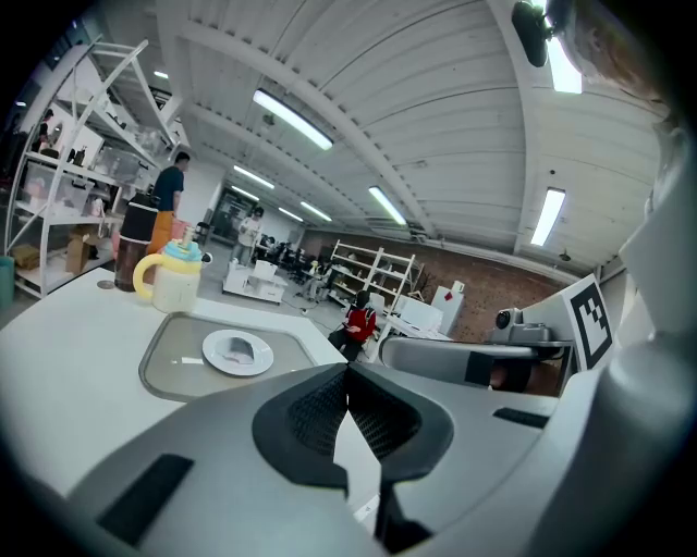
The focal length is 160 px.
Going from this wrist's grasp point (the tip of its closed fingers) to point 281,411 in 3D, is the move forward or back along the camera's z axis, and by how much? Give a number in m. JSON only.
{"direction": "back", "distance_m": 0.049}

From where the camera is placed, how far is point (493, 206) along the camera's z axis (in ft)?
6.494

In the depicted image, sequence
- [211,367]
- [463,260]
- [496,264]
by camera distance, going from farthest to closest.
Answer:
[463,260]
[496,264]
[211,367]

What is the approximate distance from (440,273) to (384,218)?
2100mm

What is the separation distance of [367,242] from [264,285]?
3620 millimetres

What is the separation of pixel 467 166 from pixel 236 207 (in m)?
6.026

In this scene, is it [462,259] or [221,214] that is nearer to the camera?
[462,259]

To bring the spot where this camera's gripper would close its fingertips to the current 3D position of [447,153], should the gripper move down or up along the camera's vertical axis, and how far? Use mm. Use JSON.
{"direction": "up", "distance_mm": 1657}

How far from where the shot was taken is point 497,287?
105.75 inches

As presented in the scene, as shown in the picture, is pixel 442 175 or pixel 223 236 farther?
pixel 223 236

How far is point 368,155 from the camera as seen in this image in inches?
80.64

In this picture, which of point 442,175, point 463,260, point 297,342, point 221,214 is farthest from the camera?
point 221,214

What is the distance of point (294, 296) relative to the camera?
3803mm

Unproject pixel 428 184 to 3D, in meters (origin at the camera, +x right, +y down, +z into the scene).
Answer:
(1.367, -1.578, 2.361)

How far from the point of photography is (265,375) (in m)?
0.291

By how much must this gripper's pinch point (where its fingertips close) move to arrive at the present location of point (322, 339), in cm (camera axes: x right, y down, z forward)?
(-9.3, 16.9, 46.9)

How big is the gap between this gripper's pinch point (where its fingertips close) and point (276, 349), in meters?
0.369

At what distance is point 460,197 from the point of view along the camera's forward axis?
226.1cm

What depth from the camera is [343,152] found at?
8.009ft

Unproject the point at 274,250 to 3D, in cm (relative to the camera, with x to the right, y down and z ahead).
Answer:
(-228.3, -91.2, 502.2)

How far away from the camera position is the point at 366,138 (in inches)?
74.04

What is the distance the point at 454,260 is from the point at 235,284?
4368 millimetres

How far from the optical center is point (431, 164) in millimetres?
1928

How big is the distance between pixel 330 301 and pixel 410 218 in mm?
3186

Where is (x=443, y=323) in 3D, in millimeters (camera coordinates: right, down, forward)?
(1811, 831, 2757)

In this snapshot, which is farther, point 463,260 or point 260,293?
point 463,260

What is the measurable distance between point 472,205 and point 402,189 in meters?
1.242
